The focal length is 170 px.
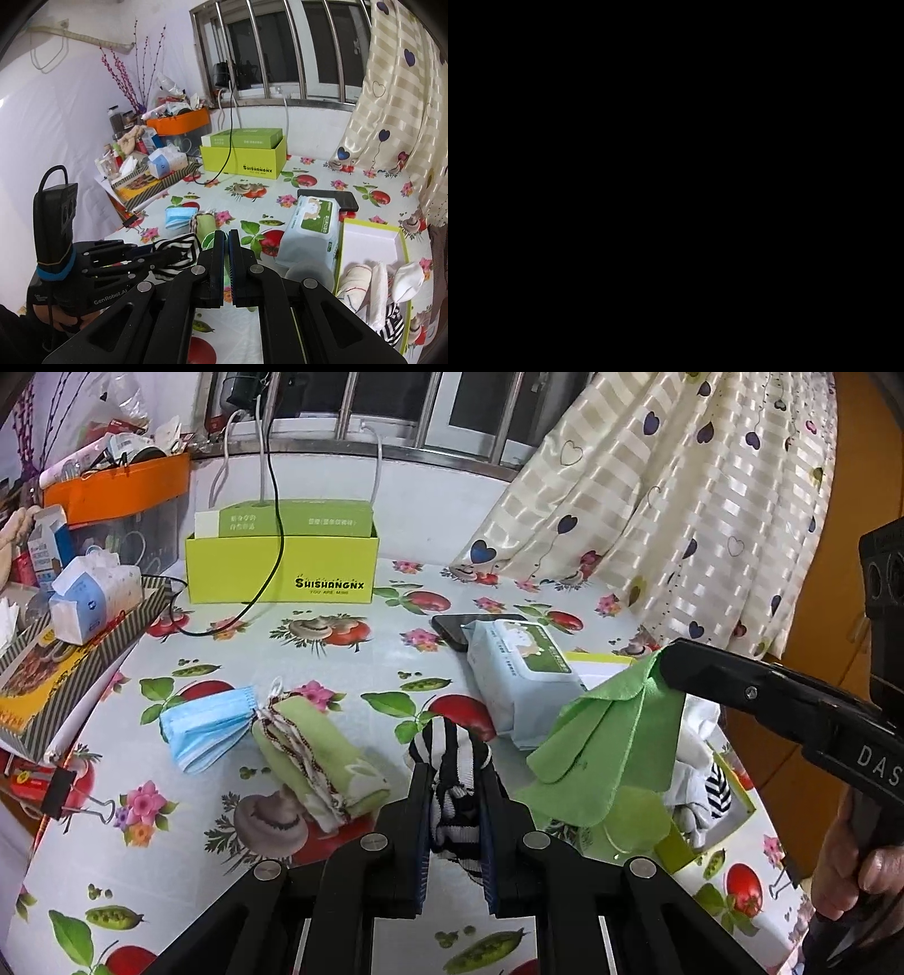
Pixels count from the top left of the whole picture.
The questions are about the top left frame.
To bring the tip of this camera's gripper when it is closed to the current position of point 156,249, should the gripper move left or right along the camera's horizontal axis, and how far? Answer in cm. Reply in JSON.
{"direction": "left", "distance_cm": 7.8}

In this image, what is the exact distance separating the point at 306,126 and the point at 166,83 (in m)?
0.612

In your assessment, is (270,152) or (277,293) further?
(270,152)

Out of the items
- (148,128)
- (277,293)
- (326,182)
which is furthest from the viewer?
(148,128)

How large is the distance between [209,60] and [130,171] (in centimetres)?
63.5

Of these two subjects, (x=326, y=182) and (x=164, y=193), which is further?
(x=164, y=193)

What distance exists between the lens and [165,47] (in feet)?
2.088

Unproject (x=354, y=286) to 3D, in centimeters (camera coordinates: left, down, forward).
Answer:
(-17.5, 12.8, 15.4)

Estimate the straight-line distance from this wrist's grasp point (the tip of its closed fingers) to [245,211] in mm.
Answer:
283

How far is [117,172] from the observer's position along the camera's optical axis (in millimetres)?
727

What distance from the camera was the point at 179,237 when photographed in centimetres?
20.0

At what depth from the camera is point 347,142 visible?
17.13 inches

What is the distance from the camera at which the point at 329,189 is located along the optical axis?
0.412m

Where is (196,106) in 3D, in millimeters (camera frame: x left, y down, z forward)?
(118, -358, 671)

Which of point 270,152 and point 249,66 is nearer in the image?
point 270,152

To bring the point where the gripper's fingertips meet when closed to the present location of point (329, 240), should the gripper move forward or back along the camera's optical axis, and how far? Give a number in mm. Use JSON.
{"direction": "forward", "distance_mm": 90}

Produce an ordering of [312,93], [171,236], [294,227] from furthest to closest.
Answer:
1. [312,93]
2. [171,236]
3. [294,227]

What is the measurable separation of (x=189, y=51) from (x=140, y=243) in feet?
2.636

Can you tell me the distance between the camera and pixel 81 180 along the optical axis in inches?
33.29

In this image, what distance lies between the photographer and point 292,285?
69 millimetres

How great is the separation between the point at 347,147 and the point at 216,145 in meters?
0.438

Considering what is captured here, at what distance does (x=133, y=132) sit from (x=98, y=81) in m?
0.543

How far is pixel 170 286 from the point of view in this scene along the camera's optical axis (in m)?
0.068

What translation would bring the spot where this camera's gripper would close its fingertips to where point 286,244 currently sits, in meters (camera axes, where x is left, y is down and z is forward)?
(-0.097, 0.047, 0.117)

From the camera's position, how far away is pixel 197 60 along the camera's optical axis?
1.989ft

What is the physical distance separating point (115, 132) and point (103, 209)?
1.776ft

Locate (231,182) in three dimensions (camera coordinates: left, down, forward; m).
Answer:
(-0.023, -0.023, 0.529)
